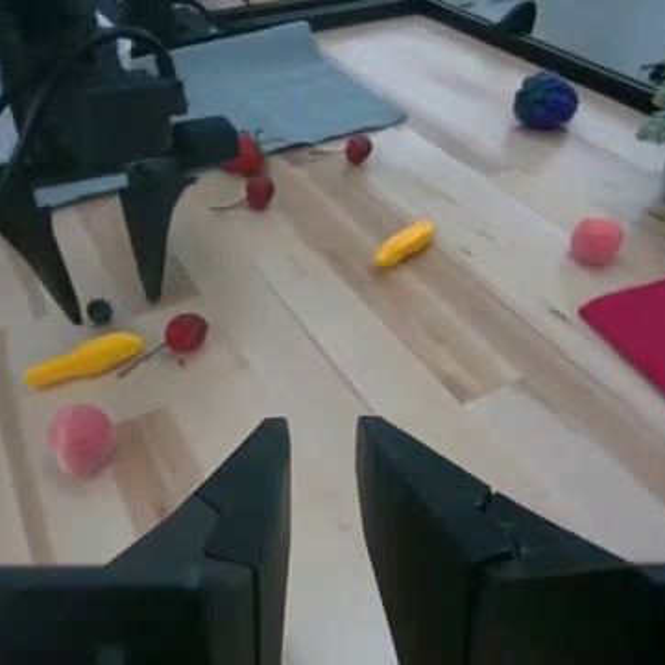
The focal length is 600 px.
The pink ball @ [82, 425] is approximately 2.8 cm in width.
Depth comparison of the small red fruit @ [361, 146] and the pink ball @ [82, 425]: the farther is the small red fruit.
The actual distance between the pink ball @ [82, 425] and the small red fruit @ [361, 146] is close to 33.6 cm.
